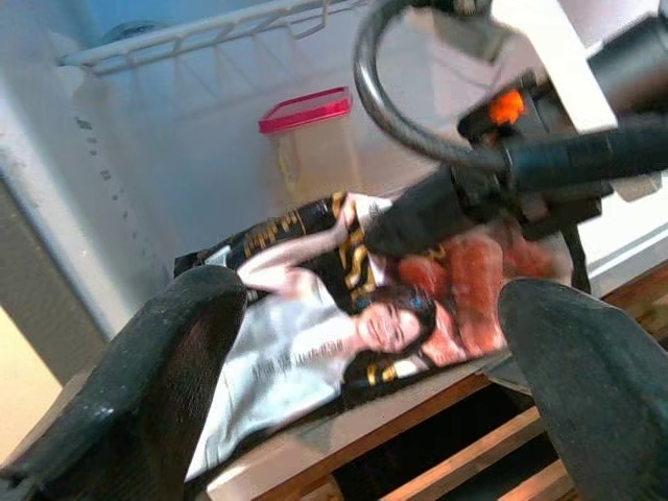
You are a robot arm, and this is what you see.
Work out how far point column 515, row 410 is from the camera's viewpoint. Reply in plain English. -> Somewhere near 24.6 cm.
Is point column 468, row 259 nearer to the camera than point column 528, row 173, or the other way round? Reply in plain English. -> Closer: point column 528, row 173
Determine the distance from point column 148, row 44 to point column 515, row 410. Reply in plain English. -> Roughly 28.9 cm in a straight line.
Which sits further from the lens, point column 456, row 404 or point column 76, row 19? Reply in plain English. -> I think point column 76, row 19.
Along the viewing direction, how far away is point column 576, row 212? Reply in plain English. -> Maybe 15.0 cm.
What depth would a depth sensor at the camera report for point column 148, row 44? Reply in plain English. -> It's roughly 22.5 cm from the lens.
If you stretched a string from point column 528, row 173 straight to point column 76, row 19, how long would it be? Reply in plain English. -> roughly 34.7 cm
